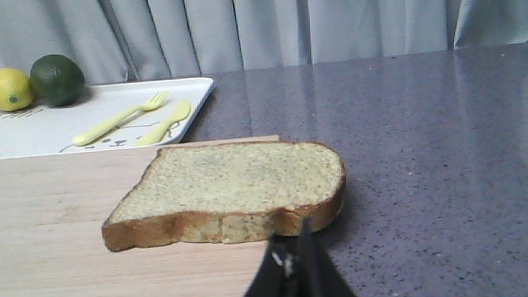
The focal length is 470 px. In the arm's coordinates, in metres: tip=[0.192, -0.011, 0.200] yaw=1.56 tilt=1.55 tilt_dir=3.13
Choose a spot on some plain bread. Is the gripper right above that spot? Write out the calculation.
Plain bread: at (234, 191)
Spot straight below the gripper: below the picture
Error right in the picture ≈ -0.045 m
Error up in the picture ≈ 0.170 m
Picture right, in the arm's axes = (cos(yaw), sin(yaw)) = (cos(1.56), sin(1.56)) = (0.011, 1.000)
Picture up, in the arm's axes = (-sin(yaw), cos(yaw)) = (-1.000, 0.011)
Move = error right * picture right + error up * picture up = -0.045 * (0.011, 1.000) + 0.170 * (-1.000, 0.011) = (-0.170, -0.043) m
Goal = tip + move = (0.192, -0.011) + (-0.170, -0.043) = (0.022, -0.054) m
Distance to move = sqrt((-0.170)^2 + (-0.043)^2) = 0.175 m
Lined up (within 0.02 m)? 0.175 >= 0.02, so no
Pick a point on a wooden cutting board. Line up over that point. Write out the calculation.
Wooden cutting board: at (52, 255)
Spot straight below the gripper: below the picture
Error right in the picture ≈ -0.155 m
Error up in the picture ≈ 0.141 m
Picture right, in the arm's axes = (cos(yaw), sin(yaw)) = (cos(1.56), sin(1.56)) = (0.011, 1.000)
Picture up, in the arm's axes = (-sin(yaw), cos(yaw)) = (-1.000, 0.011)
Move = error right * picture right + error up * picture up = -0.155 * (0.011, 1.000) + 0.141 * (-1.000, 0.011) = (-0.143, -0.153) m
Goal = tip + move = (0.192, -0.011) + (-0.143, -0.153) = (0.049, -0.164) m
Distance to move = sqrt((-0.143)^2 + (-0.153)^2) = 0.209 m
Lined up before moving (within 0.02 m)? 0.209 >= 0.02, so no
